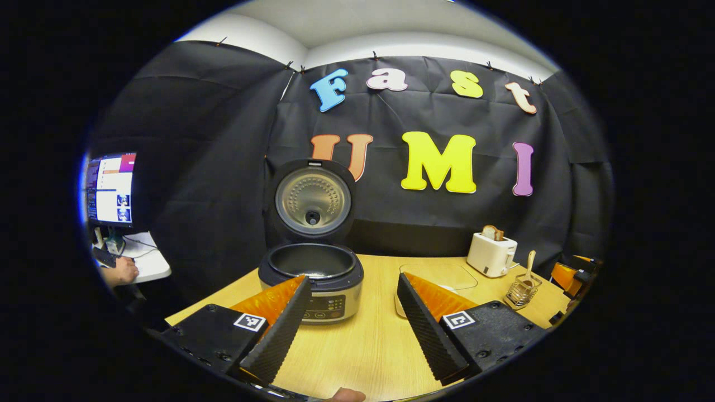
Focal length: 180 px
How far away from the viewer does the toaster at x=491, y=255 sit? I need it in cm. 47.0 cm
Of the two, the surface at x=400, y=222 and the rice cooker at x=314, y=279, which one is farther back? The surface at x=400, y=222
How far away from the viewer does the surface at x=349, y=111 sit? I need it in cm. 80.5 cm
Which lies at the greater depth: the surface at x=217, y=166 or the surface at x=339, y=305? The surface at x=217, y=166
How far does the surface at x=372, y=72 lie from the point of view of this shot? I need it in cm. 74.8 cm
In terms of depth, which comes first from the camera: the surface at x=428, y=197 or the surface at x=279, y=172? The surface at x=279, y=172
Distance, the toaster at x=491, y=255 to the rice cooker at x=314, y=279? I need it in cm. 59.1 cm
Let me check the distance from the surface at x=339, y=305 to the surface at x=400, y=222. I need it in cm. 53.8 cm
